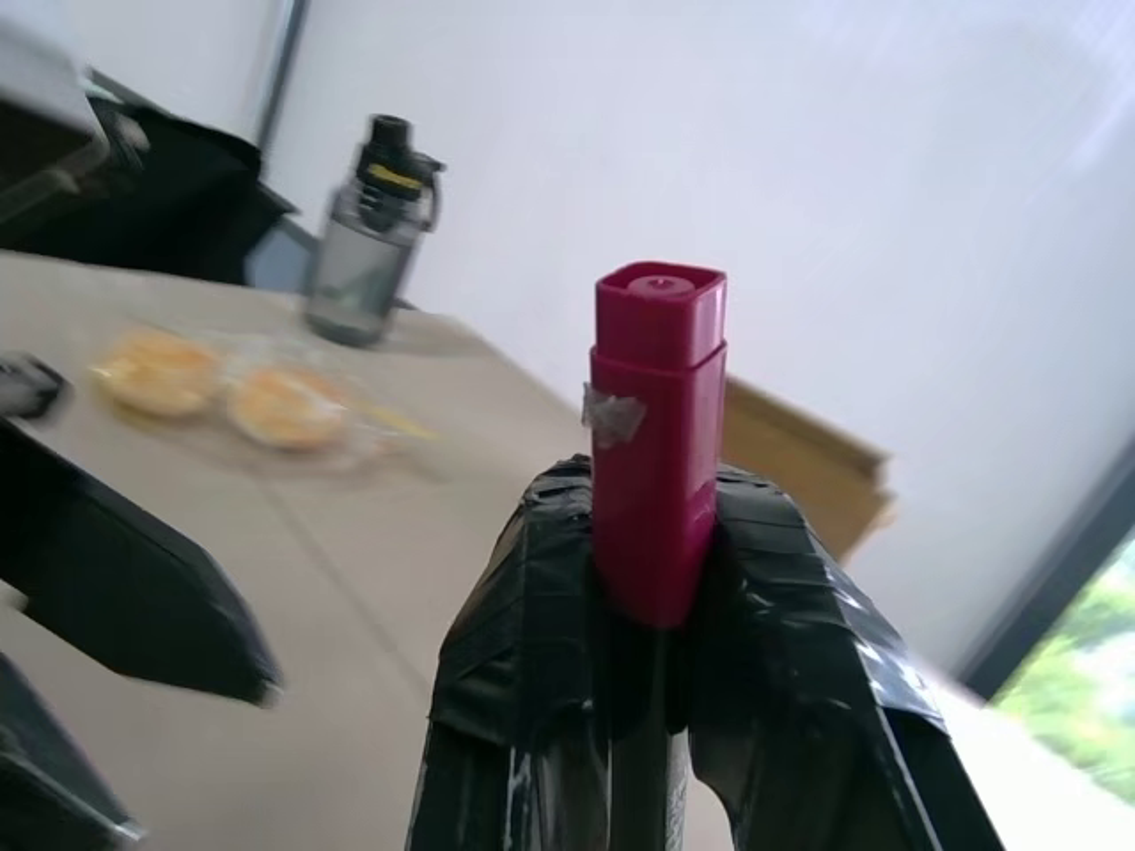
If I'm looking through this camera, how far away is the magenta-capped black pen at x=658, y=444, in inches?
Its depth is about 2.4 in.
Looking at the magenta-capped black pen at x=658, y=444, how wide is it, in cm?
Just about 1.2 cm.
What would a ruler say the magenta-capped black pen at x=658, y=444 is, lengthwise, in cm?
That's around 3.4 cm.
